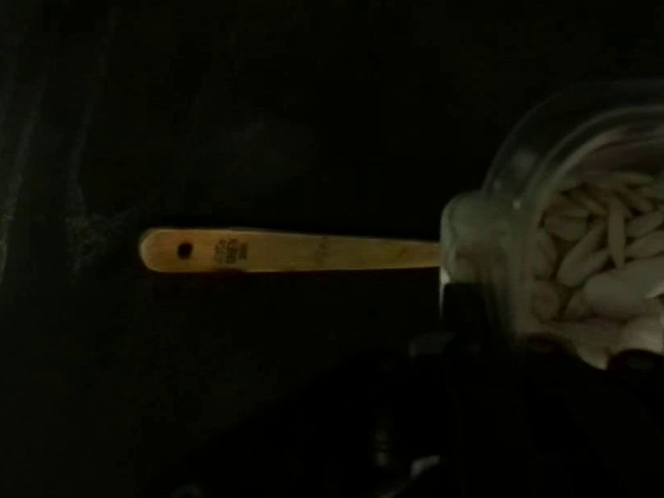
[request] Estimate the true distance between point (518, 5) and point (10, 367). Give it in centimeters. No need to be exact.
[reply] approximately 30 cm
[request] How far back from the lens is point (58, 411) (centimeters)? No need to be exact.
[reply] approximately 31 cm
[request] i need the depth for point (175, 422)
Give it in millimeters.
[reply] approximately 334 mm
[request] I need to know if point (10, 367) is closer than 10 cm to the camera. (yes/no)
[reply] no
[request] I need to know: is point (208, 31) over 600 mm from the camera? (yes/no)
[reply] no
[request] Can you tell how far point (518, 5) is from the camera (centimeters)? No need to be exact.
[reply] approximately 30 cm
